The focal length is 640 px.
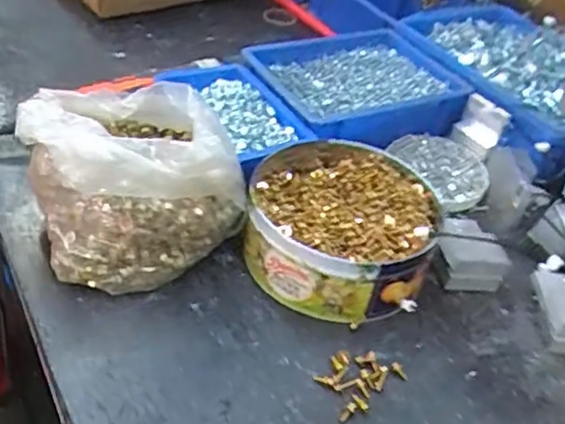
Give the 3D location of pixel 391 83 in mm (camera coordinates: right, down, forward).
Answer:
(114, -134, 662)

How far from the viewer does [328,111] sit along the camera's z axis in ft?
2.047

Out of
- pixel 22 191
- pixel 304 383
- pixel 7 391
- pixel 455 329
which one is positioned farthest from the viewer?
pixel 7 391

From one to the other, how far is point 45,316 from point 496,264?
335 millimetres

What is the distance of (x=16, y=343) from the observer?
44.02 inches

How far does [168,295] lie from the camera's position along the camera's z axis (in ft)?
1.565

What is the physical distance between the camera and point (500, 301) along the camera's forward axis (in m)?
0.510

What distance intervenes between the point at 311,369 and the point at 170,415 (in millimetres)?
101

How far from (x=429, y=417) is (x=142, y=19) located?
0.634m

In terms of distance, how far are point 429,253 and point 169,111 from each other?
0.236m

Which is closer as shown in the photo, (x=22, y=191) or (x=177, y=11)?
(x=22, y=191)

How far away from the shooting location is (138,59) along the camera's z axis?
740 millimetres

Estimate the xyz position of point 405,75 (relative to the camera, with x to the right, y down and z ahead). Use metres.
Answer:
(0.130, -0.145, 0.673)

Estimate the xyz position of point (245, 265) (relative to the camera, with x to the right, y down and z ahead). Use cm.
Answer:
(-2.9, 4.2, 50.1)

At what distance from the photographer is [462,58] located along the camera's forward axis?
670mm

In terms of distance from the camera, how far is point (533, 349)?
47.4 centimetres

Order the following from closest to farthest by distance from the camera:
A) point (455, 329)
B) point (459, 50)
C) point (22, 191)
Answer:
point (455, 329) < point (22, 191) < point (459, 50)

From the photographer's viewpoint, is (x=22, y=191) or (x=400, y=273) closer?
(x=400, y=273)

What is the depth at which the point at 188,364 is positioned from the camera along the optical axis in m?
0.427

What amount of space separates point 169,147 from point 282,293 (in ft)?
0.441

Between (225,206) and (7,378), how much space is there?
862 mm

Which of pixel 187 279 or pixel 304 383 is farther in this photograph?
pixel 187 279

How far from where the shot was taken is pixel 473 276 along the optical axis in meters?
0.499
